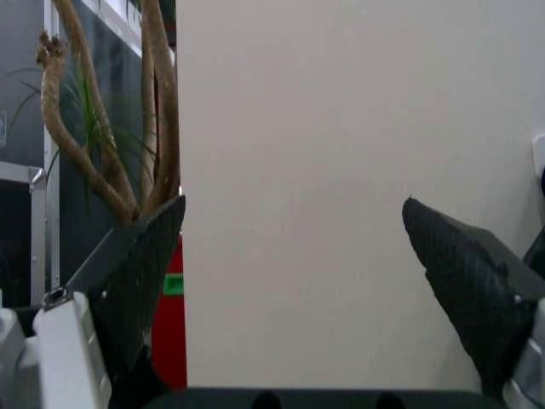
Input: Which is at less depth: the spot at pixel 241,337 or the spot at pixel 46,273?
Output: The spot at pixel 241,337.
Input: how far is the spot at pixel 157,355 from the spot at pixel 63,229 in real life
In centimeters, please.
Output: 59.5 centimetres.
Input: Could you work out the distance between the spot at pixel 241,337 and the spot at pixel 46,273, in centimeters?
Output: 81.6 centimetres.
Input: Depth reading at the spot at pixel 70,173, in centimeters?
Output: 100.8 centimetres.
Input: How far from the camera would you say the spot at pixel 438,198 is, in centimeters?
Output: 43.7 centimetres.
